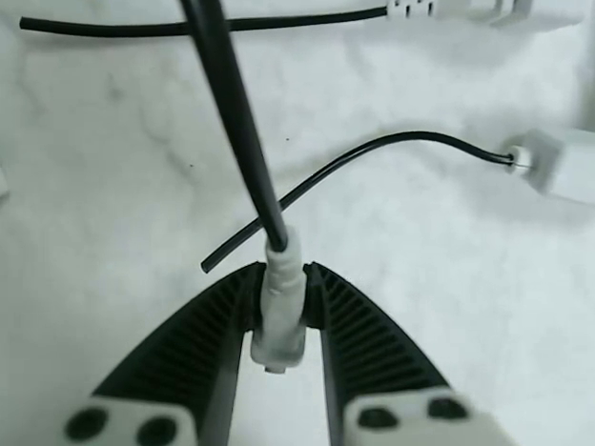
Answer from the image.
<question>I want to know how far the white plug near (276, 327) is from the camera. [mm]</question>
<answer>121 mm</answer>
<question>Check whether the distance from the camera to the point at (364, 318) is below 47 mm. Reply YES or NO.</question>
<answer>NO</answer>
<question>How much is the distance from the white plug near (276, 327) to the point at (253, 16)? [mm]</question>
<answer>109 mm</answer>
<question>Distance from the point at (10, 418) to the point at (46, 299)? [mm]</question>
<answer>67 mm</answer>
<question>From this vantage point, how far off is the point at (46, 299)? [mm]</question>
<answer>186 mm</answer>
<question>I'd like the distance from the camera to the point at (253, 16). [mm]</question>
<answer>154 mm</answer>
